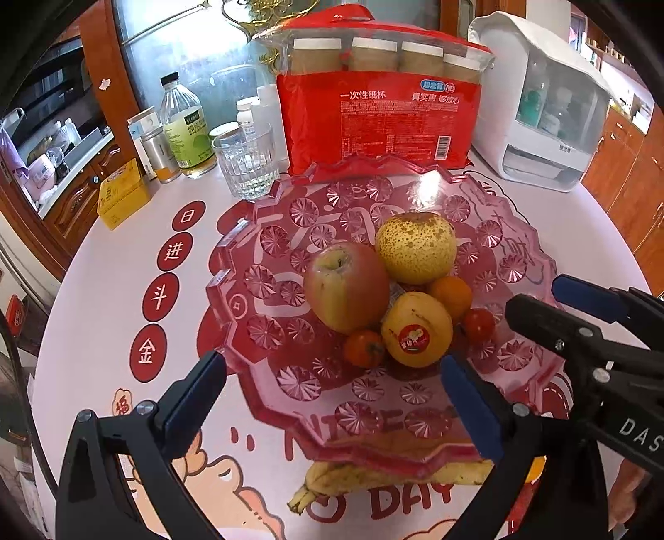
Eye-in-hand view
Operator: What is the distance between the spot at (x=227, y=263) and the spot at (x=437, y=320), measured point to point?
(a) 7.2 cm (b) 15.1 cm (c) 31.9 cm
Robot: b
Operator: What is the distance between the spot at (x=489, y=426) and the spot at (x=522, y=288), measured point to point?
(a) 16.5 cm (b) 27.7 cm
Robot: a
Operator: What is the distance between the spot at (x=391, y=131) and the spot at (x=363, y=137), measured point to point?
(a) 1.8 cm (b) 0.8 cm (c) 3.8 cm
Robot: c
